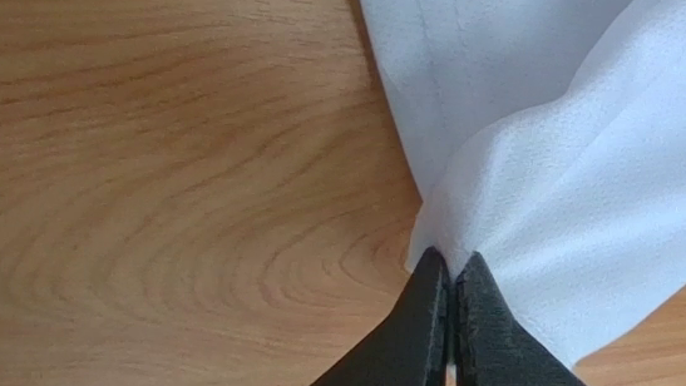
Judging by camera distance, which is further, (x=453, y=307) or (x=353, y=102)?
(x=353, y=102)

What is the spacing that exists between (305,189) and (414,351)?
61mm

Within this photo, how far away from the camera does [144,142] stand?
135 millimetres

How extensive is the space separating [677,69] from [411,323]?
8.6 cm

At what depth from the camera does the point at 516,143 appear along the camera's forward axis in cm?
14.4

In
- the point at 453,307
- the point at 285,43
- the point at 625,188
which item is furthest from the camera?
the point at 625,188

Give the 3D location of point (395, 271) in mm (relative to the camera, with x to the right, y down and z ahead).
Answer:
(12, 16, 172)

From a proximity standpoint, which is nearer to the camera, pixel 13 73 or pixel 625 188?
pixel 13 73

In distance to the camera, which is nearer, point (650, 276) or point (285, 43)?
point (285, 43)

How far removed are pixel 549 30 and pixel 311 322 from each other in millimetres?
75

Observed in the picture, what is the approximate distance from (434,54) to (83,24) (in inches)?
2.30

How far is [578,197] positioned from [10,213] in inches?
4.04

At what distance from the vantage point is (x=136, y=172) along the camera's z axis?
0.137 m

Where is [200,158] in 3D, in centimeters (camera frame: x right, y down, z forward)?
(-2.3, -0.6, 14.0)

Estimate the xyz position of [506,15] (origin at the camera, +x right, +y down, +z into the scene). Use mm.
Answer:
(30, -33, 147)

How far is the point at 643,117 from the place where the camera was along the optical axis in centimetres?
15.9

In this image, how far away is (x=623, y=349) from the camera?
0.739 ft

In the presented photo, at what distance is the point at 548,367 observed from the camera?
0.090 metres

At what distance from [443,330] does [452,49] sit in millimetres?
60

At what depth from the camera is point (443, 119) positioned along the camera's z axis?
0.153 metres

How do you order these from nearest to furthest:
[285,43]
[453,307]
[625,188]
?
1. [453,307]
2. [285,43]
3. [625,188]

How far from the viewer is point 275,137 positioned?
0.473 ft

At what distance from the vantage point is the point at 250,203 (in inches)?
5.86
